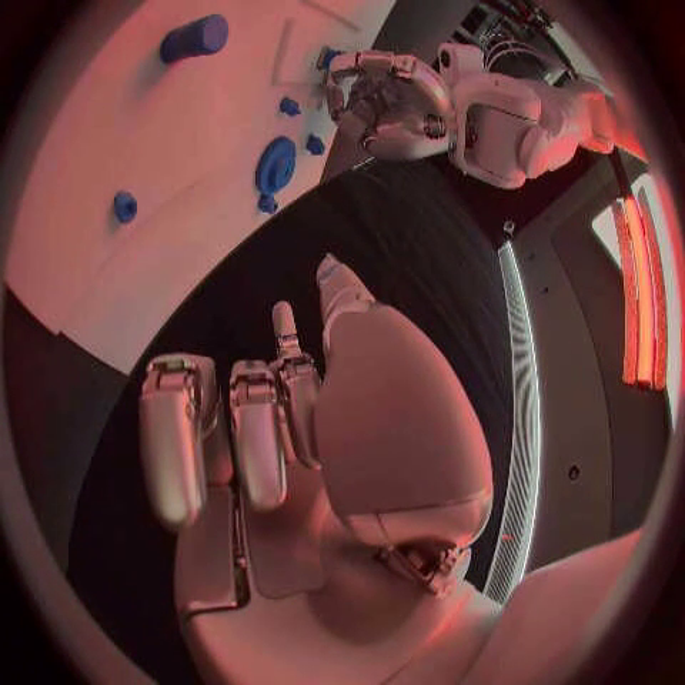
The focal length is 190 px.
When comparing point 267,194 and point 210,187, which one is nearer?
point 210,187

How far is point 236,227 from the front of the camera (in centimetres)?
20.2

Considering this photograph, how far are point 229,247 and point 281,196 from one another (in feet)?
0.339

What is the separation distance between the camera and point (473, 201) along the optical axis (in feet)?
5.858

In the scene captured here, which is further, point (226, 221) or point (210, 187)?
point (226, 221)

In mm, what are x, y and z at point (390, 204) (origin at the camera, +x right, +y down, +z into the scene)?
(320, -665, 1023)

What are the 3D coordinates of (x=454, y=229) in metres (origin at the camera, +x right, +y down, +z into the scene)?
(0.997, -0.770, 1.346)

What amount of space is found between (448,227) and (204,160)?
1683 mm

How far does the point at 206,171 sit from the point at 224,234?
0.081 meters

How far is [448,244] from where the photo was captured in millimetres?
1201

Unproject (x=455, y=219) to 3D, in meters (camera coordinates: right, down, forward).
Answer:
(1.099, -0.913, 1.438)

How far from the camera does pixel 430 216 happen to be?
1.212 m

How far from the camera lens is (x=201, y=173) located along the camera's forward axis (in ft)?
0.360

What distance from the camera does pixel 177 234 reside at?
0.124 metres

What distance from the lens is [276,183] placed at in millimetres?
187

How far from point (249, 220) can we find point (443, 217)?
162.3 centimetres

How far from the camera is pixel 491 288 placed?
1345 mm

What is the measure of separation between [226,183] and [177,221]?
0.057 m

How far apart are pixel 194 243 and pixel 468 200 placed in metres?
2.756

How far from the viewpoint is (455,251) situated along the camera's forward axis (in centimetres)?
121.9
